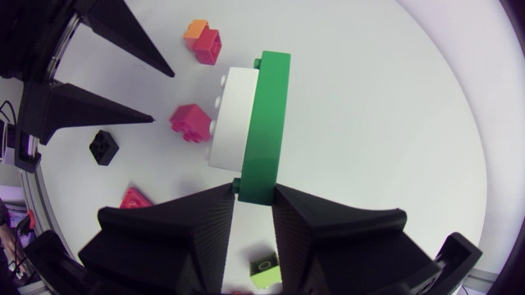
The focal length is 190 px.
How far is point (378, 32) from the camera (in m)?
0.231
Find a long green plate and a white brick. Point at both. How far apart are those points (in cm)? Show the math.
Long green plate: pixel (267, 123), depth ~ 11.9 cm
White brick: pixel (234, 115), depth ~ 12.1 cm
Offset across the image ~ 2.2 cm
Depth offset = 12.1 - 11.9 = 0.2 cm
Distance = sqrt(offset across the image**2 + depth offset**2) = sqrt(2.2**2 + 0.2**2) = 2.2 cm
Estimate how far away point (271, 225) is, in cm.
17.7
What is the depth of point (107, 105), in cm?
8.1
